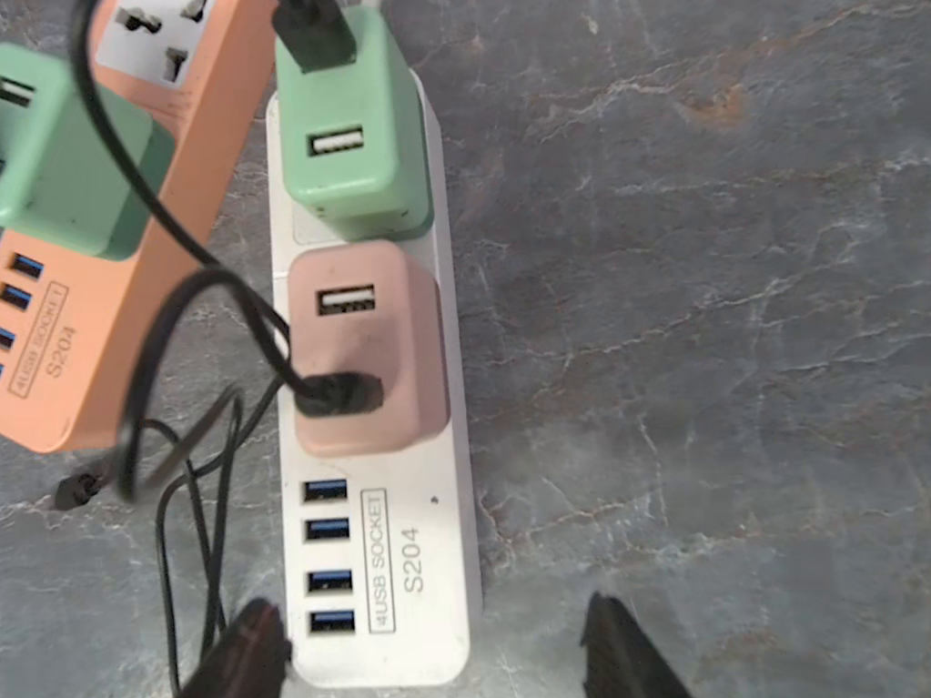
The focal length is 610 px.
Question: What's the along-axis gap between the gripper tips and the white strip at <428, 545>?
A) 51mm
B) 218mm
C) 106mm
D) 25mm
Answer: A) 51mm

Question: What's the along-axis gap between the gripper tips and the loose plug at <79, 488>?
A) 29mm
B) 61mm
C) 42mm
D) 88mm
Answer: D) 88mm

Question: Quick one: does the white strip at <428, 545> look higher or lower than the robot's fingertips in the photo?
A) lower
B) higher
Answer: B) higher

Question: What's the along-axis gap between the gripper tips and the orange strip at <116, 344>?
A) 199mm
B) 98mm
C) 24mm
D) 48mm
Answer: B) 98mm

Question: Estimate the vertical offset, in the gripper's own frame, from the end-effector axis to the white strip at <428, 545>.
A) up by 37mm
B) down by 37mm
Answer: B) down by 37mm

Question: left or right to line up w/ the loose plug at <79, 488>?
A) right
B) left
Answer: B) left

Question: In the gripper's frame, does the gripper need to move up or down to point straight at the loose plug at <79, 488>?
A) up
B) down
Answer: B) down

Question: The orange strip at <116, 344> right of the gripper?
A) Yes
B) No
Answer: B) No

